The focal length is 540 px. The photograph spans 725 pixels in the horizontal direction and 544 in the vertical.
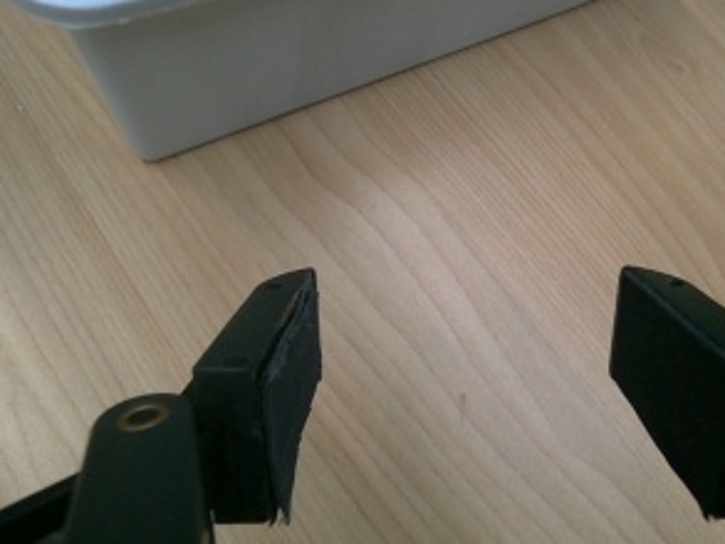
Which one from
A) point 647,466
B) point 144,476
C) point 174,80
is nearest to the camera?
point 144,476

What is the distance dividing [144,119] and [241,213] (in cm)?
4.1

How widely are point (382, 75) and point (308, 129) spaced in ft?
0.128

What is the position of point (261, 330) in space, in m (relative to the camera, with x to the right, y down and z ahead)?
(-0.014, 0.008, 0.080)

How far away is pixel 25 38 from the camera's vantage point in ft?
0.646

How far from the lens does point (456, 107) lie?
219mm

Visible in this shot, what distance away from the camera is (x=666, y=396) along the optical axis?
7.8 cm

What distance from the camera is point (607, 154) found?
0.226 meters

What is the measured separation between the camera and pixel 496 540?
16.7cm

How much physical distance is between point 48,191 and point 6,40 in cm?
5.9

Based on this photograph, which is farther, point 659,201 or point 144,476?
point 659,201

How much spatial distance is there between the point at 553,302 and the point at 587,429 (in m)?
0.047

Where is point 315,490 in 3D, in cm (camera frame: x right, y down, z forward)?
(-1.4, 6.6, 16.4)

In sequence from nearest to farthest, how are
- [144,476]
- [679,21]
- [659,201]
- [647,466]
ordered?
[144,476] → [647,466] → [659,201] → [679,21]

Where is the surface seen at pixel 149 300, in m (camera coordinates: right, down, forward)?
(-0.065, 0.009, 0.174)

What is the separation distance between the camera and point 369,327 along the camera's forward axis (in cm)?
18.3

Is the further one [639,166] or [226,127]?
[639,166]

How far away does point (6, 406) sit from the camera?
0.159 meters

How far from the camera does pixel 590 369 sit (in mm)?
191

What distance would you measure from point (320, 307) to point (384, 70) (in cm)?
9.9

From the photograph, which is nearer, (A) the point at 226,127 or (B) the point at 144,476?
(B) the point at 144,476

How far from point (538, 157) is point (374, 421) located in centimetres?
12.7

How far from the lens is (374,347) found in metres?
0.181
